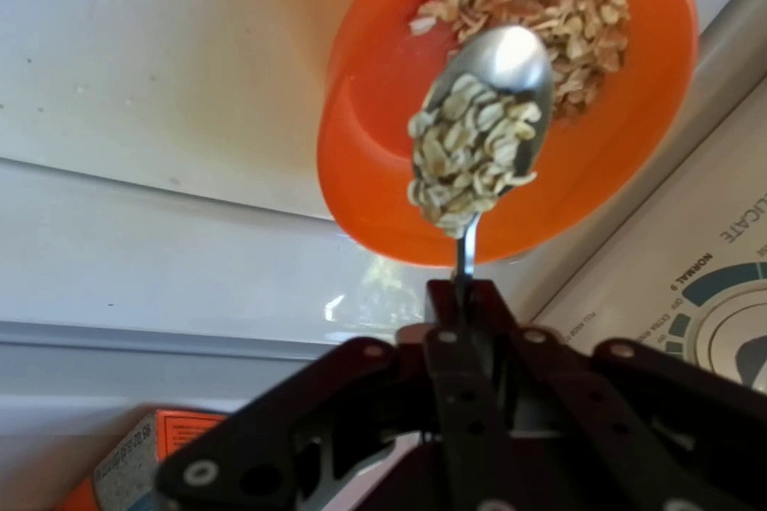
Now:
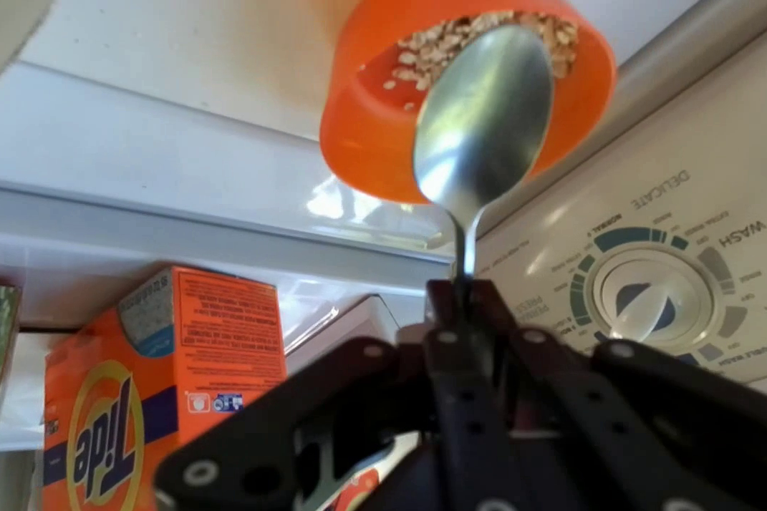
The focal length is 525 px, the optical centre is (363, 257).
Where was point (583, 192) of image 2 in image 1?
[650, 239]
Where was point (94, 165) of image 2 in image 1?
[46, 282]
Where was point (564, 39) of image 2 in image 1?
[612, 17]
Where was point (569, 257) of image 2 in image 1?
[654, 322]
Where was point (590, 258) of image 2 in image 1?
[683, 318]
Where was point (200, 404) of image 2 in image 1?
out of view
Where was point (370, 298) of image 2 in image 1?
hidden
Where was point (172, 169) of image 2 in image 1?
[145, 277]
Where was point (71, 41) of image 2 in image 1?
out of view
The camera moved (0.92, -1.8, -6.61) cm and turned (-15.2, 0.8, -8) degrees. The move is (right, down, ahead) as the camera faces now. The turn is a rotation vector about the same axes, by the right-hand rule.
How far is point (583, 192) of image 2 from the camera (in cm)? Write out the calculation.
In image 1: (650, 239)
Lens distortion: small
Corrected for the turn = (650, 239) rotated by (15.2, -0.8, 8) degrees = (660, 138)
Parallax in x = 660 − 583 = 77 px
Pixels from centre = 660 − 363 = 297 px
Depth = (focal length × move right − pixels from centre × move ahead) ÷ parallax = (525 × 0.92 − 297 × (-6.61)) ÷ 77 = (483 − (-1963.17)) ÷ 77 = 2446.17 ÷ 77 = 31.8 cm
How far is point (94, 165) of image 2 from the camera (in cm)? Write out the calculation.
In image 1: (46, 282)
Lens distortion: small
Corrected for the turn = (46, 282) rotated by (15.2, -0.8, 8) degrees = (34, 93)
Parallax in y = 93 − 165 = -72 px
Pixels from centre = 93 − 257 = -164 px
Depth = (focal length × move down − pixels from centre × move ahead) ÷ parallax = (525 × (-1.8) − (-164) × (-6.61)) ÷ (-72) = (-945 − 1084.04) ÷ (-72) = -2029.04 ÷ (-72) = 28.2 cm
